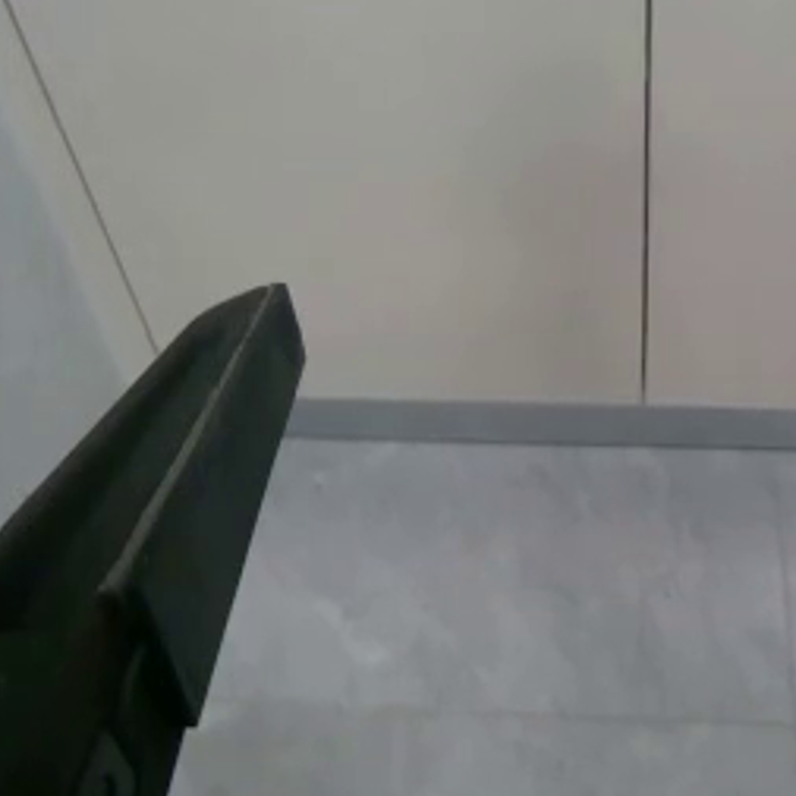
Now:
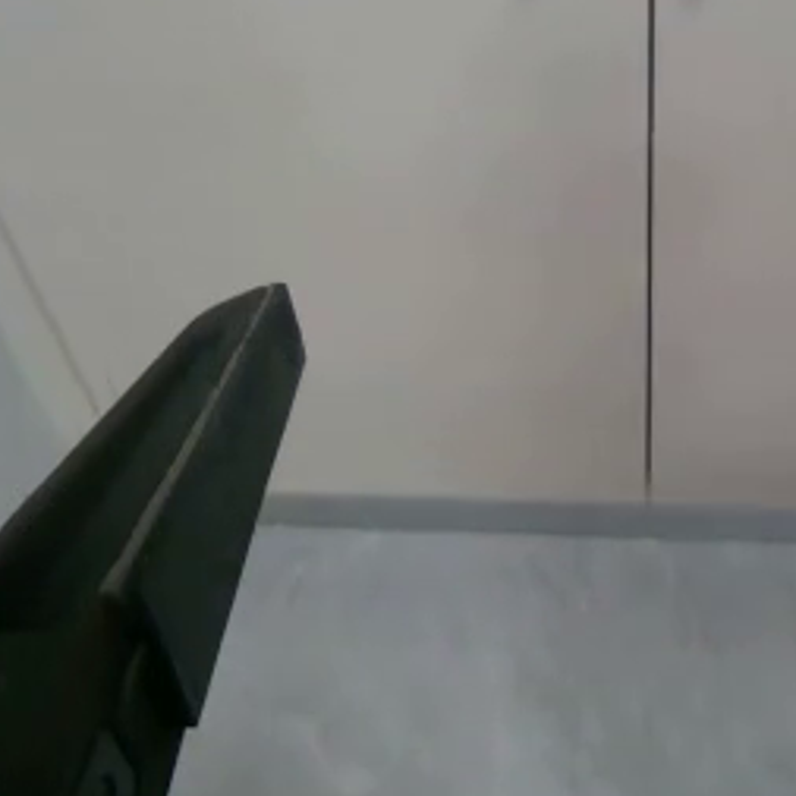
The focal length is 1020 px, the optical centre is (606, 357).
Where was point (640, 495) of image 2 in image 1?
[635, 393]
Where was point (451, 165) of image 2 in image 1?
[470, 74]
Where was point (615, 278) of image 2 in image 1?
[614, 183]
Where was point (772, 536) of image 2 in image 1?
[757, 447]
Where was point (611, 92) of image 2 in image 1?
[613, 6]
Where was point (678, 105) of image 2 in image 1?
[671, 18]
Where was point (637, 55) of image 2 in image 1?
out of view
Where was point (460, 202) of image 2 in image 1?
[478, 110]
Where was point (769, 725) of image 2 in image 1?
[753, 607]
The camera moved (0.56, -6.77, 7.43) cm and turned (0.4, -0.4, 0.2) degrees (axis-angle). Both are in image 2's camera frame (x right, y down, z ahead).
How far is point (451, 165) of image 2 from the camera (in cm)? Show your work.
Match in image 1: (470, 74)
Lens distortion: small
Corrected for the turn = (470, 74) rotated by (-0.4, 0.4, -0.2) degrees = (477, 82)
Shift in y = 82 − 165 = -83 px
Pixels from centre = 82 − 357 = -275 px
Depth = (focal length × move down − pixels from centre × move ahead) ÷ shift = (1020 × (-6.77) − (-275) × 7.43) ÷ (-83) = (-6905.4 − (-2043.25)) ÷ (-83) = -4862.15 ÷ (-83) = 58.6 cm
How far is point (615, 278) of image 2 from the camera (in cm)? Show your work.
Match in image 1: (614, 183)
Lens distortion: small
Corrected for the turn = (614, 183) rotated by (-0.4, 0.4, -0.2) degrees = (621, 190)
Shift in y = 190 − 278 = -88 px
Pixels from centre = 190 − 357 = -167 px
Depth = (focal length × move down − pixels from centre × move ahead) ÷ shift = (1020 × (-6.77) − (-167) × 7.43) ÷ (-88) = (-6905.4 − (-1240.81)) ÷ (-88) = -5664.59 ÷ (-88) = 64.4 cm
